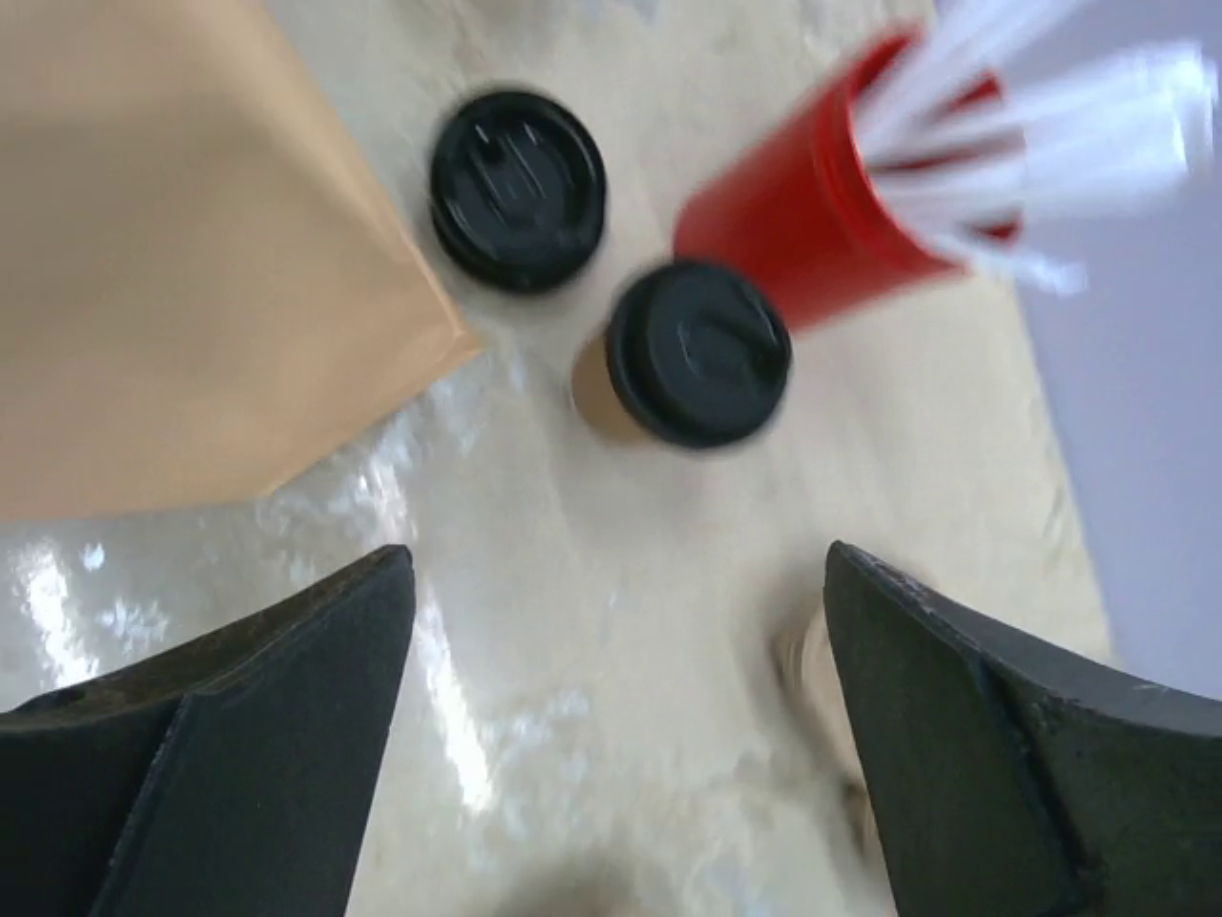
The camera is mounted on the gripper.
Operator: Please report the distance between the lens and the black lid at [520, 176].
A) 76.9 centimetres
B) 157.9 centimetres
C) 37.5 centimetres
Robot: C
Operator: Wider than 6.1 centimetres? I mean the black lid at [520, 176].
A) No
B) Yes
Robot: B
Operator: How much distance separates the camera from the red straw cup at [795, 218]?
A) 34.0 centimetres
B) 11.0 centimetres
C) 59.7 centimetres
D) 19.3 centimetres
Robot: A
